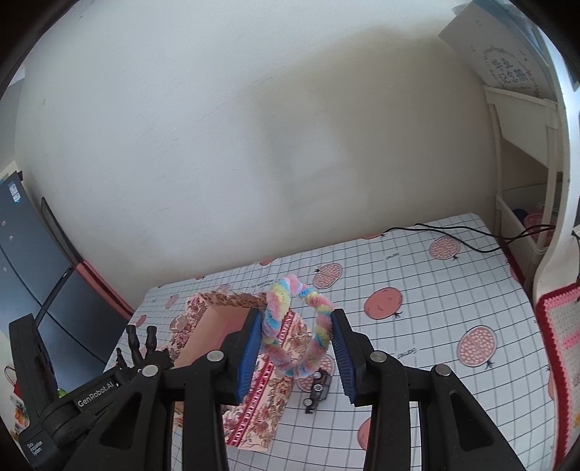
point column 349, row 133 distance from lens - 40 centimetres.
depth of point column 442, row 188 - 42 centimetres.
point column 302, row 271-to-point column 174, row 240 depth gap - 22 centimetres.
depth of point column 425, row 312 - 31 centimetres.
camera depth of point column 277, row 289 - 12 centimetres.
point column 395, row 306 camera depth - 35 centimetres.
